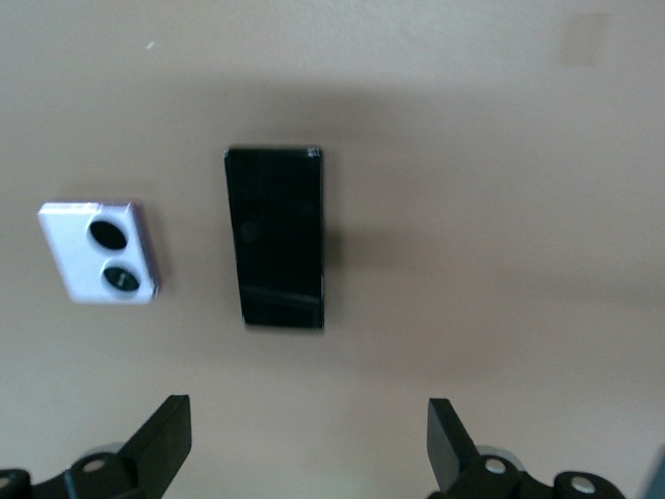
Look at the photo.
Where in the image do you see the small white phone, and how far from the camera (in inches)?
(100,252), 12.9 inches
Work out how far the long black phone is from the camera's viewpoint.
12.5 inches.
